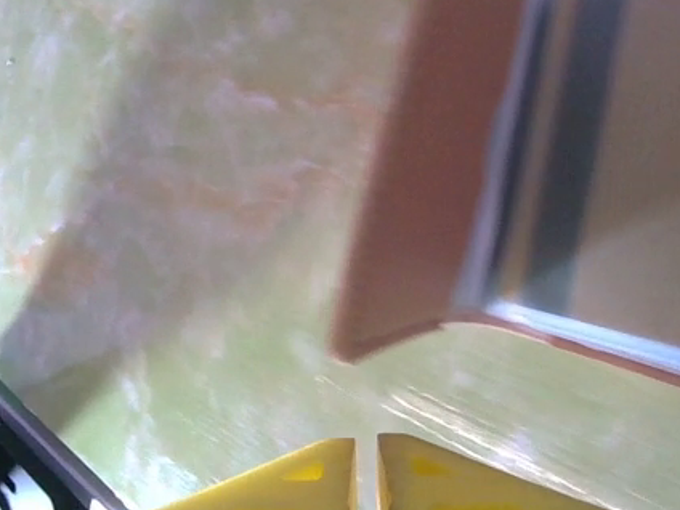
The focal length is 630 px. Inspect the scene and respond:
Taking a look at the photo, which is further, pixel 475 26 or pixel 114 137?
pixel 114 137

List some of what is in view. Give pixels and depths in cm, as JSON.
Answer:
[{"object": "card holder", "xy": [639, 156], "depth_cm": 15.4}, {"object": "counter", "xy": [157, 124], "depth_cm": 28.0}]

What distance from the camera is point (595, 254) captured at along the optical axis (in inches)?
6.29

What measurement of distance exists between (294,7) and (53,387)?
23.4cm

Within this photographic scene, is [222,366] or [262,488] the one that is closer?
[262,488]

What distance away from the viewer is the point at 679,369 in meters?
0.152

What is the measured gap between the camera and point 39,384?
13.51 inches

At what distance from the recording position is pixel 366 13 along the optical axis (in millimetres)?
211

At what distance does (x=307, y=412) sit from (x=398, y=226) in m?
0.108

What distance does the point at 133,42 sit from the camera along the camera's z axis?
11.46 inches

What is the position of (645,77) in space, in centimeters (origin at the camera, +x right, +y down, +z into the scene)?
(7.8, -4.5, 15.4)

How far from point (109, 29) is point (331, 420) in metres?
0.217

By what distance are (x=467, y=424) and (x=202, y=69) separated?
17.7cm

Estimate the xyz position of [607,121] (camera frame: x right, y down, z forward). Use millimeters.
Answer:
(69, -35, 158)

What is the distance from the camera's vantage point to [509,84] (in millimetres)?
169

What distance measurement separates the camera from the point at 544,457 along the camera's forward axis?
0.577 ft

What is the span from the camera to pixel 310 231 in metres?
0.227

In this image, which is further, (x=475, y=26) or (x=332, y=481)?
(x=475, y=26)
